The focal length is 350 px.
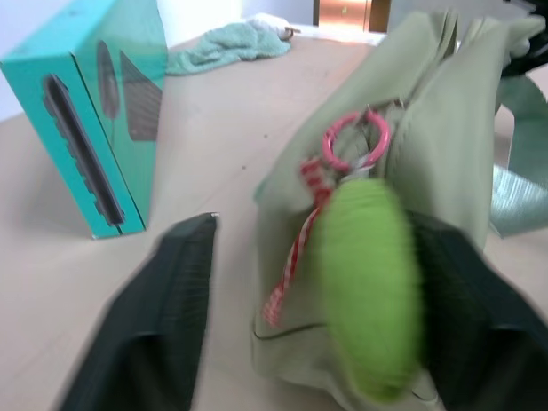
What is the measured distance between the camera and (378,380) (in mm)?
66

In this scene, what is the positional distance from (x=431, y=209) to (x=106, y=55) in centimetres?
26.5

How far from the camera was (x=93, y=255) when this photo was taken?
28.3 centimetres

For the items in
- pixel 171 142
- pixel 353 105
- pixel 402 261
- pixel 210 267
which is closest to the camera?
pixel 402 261

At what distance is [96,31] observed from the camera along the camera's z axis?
249mm

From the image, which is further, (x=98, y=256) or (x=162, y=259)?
(x=98, y=256)

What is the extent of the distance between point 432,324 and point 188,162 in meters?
0.341

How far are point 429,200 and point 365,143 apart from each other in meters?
0.025

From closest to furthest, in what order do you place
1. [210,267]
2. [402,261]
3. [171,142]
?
[402,261], [210,267], [171,142]

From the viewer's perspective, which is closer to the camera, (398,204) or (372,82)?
(398,204)

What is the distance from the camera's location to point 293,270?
100 mm

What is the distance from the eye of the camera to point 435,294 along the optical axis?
6.8cm

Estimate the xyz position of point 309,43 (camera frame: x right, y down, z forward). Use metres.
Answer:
(0.071, -0.323, 0.691)

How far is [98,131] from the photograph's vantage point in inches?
9.08

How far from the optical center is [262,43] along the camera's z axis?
25.06 inches

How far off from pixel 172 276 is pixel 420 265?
0.051m

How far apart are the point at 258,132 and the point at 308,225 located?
342 millimetres

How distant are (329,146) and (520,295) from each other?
0.059 meters

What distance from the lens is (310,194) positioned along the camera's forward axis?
0.092 meters

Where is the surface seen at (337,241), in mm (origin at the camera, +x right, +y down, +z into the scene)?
(14, 8, 76)

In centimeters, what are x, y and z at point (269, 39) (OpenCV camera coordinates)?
(-0.8, -31.1, 64.6)

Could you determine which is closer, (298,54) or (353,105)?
(353,105)

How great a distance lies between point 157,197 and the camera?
335 mm
